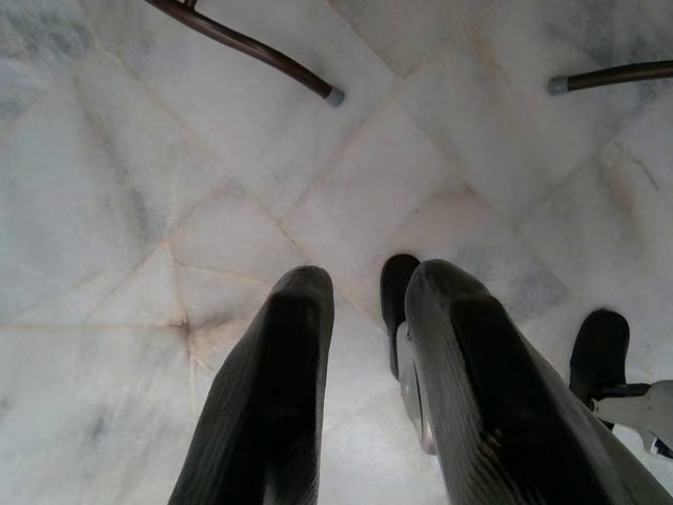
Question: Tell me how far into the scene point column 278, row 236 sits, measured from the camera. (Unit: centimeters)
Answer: Roughly 67.7 cm.

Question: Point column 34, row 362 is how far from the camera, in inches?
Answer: Roughly 27.6 in.

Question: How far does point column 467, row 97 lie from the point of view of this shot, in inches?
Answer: Roughly 26.2 in.

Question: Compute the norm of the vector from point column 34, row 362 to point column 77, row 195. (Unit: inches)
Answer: Roughly 11.1 in.

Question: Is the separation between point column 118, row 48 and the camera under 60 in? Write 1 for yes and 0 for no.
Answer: 1

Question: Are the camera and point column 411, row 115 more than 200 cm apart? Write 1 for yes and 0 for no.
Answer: 0

